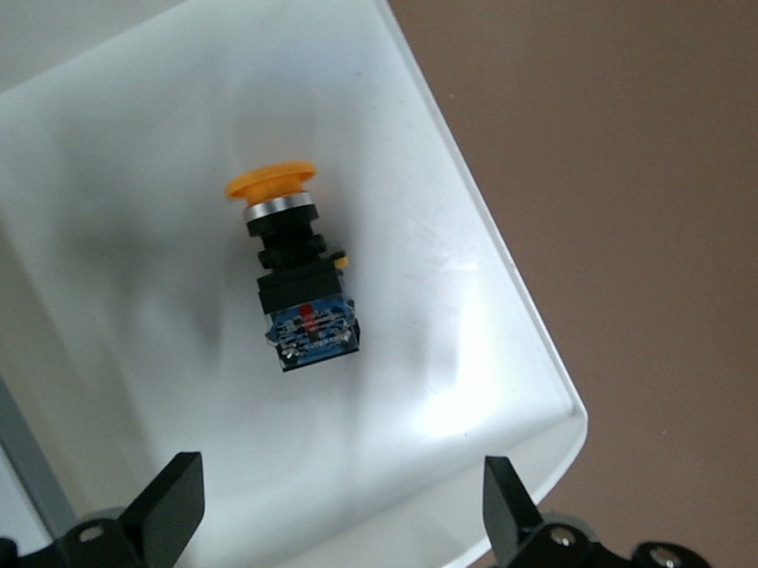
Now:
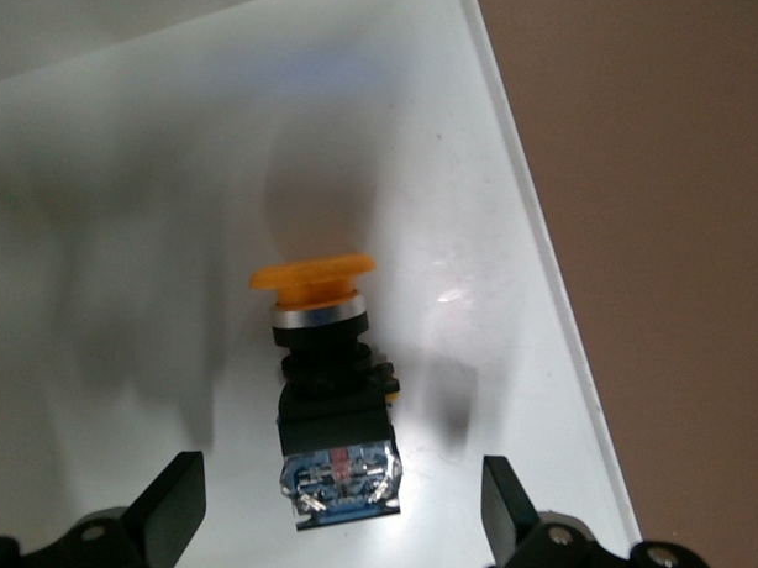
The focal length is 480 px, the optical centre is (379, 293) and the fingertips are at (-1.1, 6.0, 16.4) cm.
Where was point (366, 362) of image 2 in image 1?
[317, 240]
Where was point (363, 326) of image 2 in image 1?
[313, 215]
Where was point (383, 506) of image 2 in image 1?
[345, 347]
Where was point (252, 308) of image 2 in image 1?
[235, 222]
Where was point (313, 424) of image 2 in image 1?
[283, 287]
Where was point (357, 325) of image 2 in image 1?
[307, 213]
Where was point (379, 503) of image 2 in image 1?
[342, 344]
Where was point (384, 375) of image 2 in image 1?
[335, 252]
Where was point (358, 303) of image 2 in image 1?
[306, 197]
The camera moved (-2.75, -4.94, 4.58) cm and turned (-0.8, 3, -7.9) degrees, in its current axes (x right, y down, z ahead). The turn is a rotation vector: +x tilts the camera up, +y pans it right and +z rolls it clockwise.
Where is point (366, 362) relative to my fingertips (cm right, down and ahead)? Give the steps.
In image 1: (317, 240)
Lens distortion: small
With the camera's turn undone = (317, 240) rotated by (0.8, -3, 7.9) degrees = (300, 223)
Shift in y = 223 - 362 = -139 px
Pixels from centre = 223 - 293 = -70 px
Depth = (focal length * move down - pixels from centre * move ahead) / shift = (480 * (-4.94) - (-70) * 4.58) / (-139) = (-2371.2 - (-320.6)) / (-139) = -2050.6 / (-139) = 14.8 cm
Right of the camera = (x - centre x) * depth / focal length = (366 - 379) * 14.8 / 480 = -0.4 cm
Down from the camera = (y - centre y) * depth / focal length = (362 - 293) * 14.8 / 480 = 2.1 cm
From the fingertips = (right, down, depth) - fingertips = (-0.4, 2.1, 14.8) - (-1.1, 6.0, 16.4) = (0.7, -3.9, -1.6) cm
Between the fingers? no
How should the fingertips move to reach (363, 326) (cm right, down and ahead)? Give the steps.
In image 1: (313, 215)
Lens distortion: small
With the camera's turn undone = (313, 215) rotated by (0.8, -3, 7.9) degrees = (299, 197)
Shift in y = 197 - 326 = -129 px
Pixels from centre = 197 - 293 = -96 px
Depth = (focal length * move down - pixels from centre * move ahead) / shift = (480 * (-4.94) - (-96) * 4.58) / (-129) = (-2371.2 - (-439.68)) / (-129) = -1931.52 / (-129) = 15.0 cm
Right of the camera = (x - centre x) * depth / focal length = (363 - 379) * 15.0 / 480 = -0.5 cm
Down from the camera = (y - centre y) * depth / focal length = (326 - 293) * 15.0 / 480 = 1.0 cm
From the fingertips = (right, down, depth) - fingertips = (-0.5, 1.0, 15.0) - (-1.1, 6.0, 16.4) = (0.6, -5.0, -1.4) cm
Between the fingers? no
